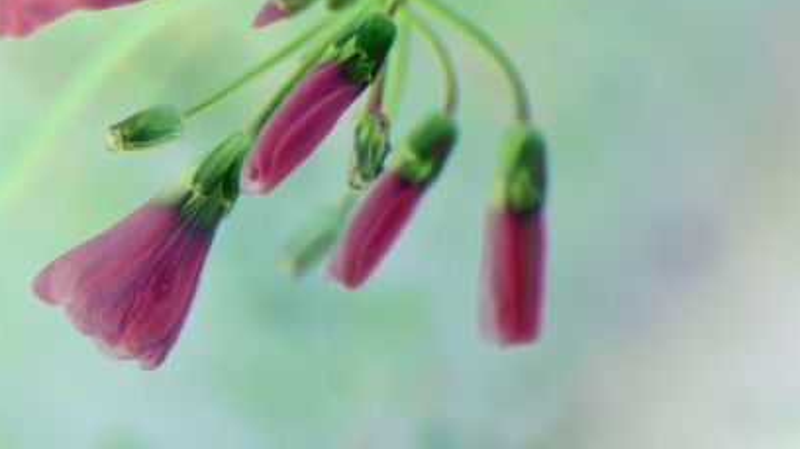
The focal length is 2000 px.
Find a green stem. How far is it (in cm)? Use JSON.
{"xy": [255, 69], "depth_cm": 13.7}
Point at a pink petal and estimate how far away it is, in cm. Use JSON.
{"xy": [130, 283], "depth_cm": 12.8}
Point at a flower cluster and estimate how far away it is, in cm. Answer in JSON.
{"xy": [289, 126], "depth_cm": 12.7}
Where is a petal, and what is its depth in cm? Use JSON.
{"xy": [512, 279], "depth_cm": 14.3}
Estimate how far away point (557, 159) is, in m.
0.15
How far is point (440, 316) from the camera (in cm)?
15.4
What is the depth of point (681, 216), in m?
0.15
